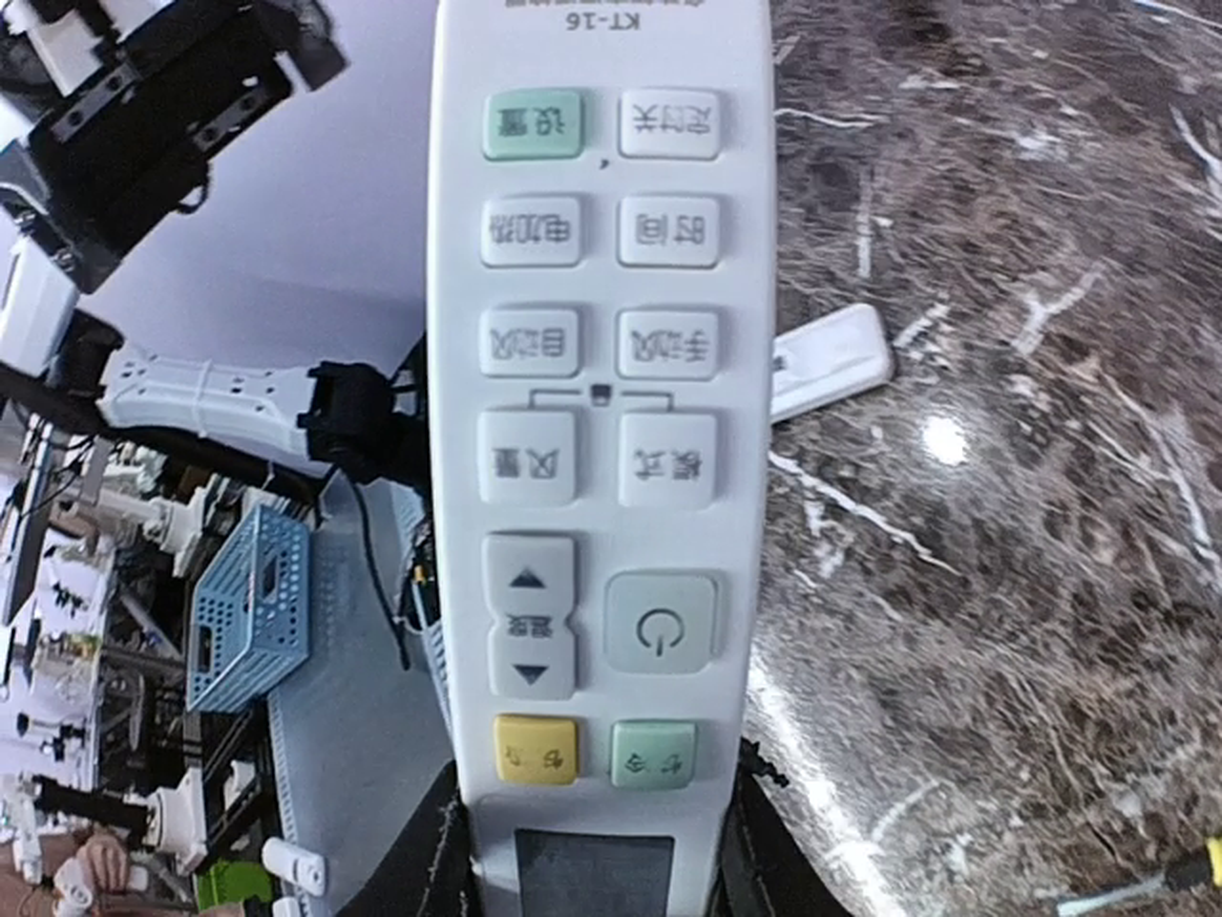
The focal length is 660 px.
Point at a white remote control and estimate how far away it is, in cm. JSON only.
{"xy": [604, 157], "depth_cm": 6.0}
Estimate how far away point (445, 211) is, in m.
0.062
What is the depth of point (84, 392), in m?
0.427
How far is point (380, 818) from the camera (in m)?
0.516
